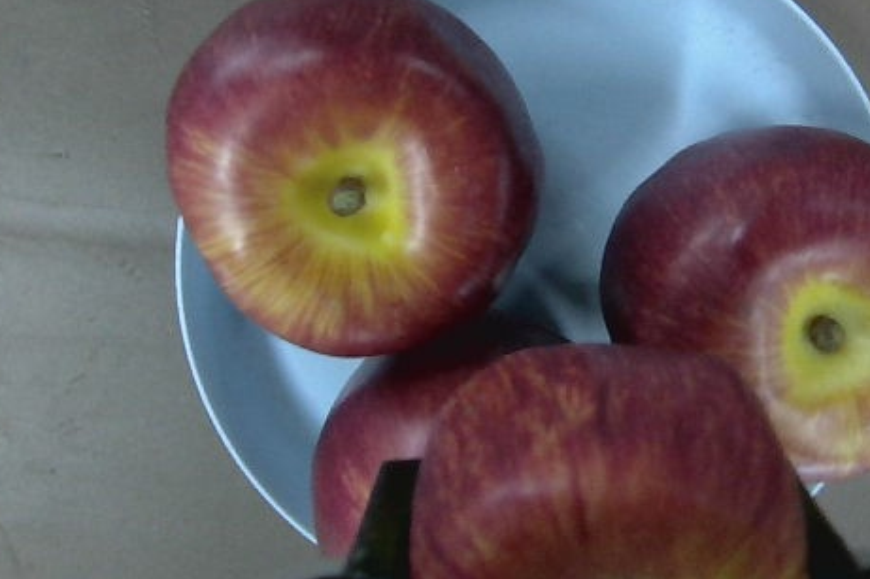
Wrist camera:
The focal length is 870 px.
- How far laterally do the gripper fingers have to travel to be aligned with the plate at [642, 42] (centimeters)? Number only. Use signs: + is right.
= 1.9
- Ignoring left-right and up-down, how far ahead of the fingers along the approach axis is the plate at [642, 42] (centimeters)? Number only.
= 7.3
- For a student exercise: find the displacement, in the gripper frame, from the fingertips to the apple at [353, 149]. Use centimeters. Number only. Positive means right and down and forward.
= [-4.3, -6.6, 0.8]
